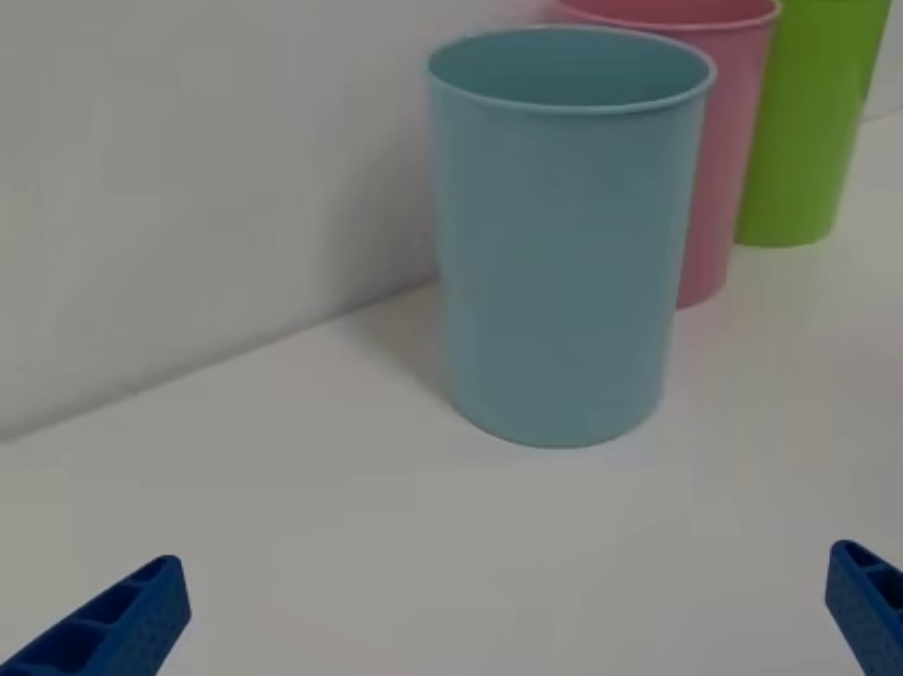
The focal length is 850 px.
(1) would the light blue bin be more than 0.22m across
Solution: No
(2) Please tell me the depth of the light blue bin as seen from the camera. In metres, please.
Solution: 0.442
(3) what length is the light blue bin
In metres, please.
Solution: 0.266
